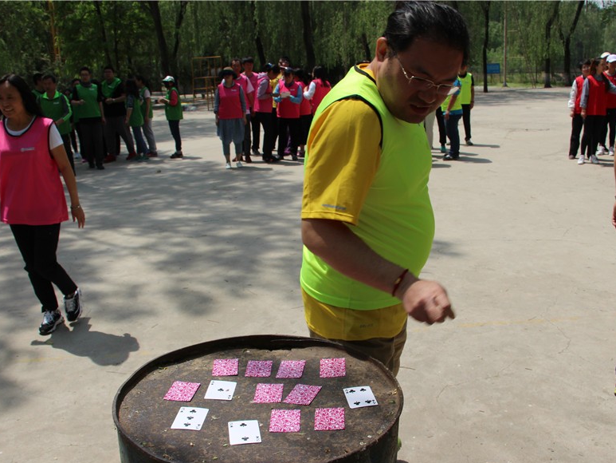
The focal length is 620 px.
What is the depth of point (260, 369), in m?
2.038
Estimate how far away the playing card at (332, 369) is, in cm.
201.6
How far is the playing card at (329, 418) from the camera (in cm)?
176.6
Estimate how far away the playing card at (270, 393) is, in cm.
190.0
